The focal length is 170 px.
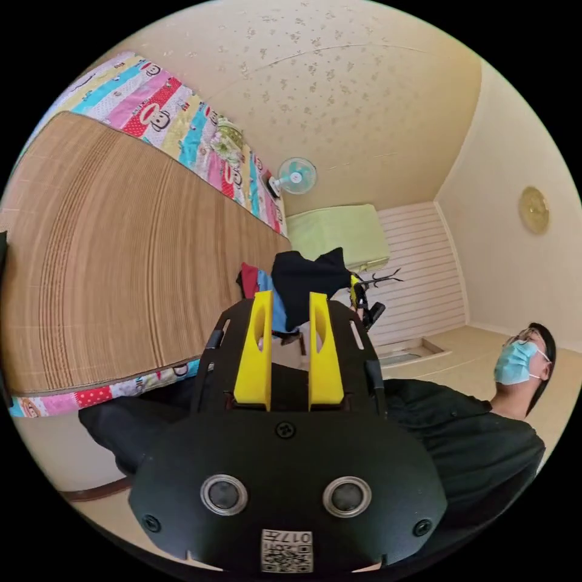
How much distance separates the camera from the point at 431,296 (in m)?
2.147

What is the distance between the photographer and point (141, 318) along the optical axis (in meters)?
0.359

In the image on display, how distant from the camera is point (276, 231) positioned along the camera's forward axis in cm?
139.6

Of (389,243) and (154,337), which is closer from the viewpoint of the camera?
(154,337)

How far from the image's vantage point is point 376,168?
5.001 feet

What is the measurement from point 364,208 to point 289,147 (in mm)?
1464

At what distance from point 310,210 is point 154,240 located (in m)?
2.299

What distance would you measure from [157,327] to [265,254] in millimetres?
856

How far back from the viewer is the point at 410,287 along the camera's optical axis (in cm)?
225.2

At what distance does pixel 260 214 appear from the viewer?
1.191m

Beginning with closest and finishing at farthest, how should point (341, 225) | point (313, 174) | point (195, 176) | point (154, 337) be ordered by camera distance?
point (154, 337)
point (195, 176)
point (313, 174)
point (341, 225)

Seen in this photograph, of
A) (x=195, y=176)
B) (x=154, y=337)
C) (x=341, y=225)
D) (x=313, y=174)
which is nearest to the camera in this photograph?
(x=154, y=337)

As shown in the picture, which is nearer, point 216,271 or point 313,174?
point 216,271

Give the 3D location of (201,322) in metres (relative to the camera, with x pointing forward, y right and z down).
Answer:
(0.568, -0.336, 0.092)

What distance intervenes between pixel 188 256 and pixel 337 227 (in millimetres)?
2166

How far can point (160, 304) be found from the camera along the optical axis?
16.83 inches

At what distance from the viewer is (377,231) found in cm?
217.9

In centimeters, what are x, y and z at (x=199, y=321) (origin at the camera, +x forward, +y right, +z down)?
(55.8, -34.0, 8.4)

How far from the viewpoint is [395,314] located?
92.48 inches

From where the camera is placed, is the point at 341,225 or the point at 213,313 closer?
the point at 213,313

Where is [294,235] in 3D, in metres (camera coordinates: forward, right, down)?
(2.434, 0.022, -0.917)

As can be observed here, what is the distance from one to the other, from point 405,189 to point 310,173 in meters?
1.628

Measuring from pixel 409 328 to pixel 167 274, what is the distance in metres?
2.932
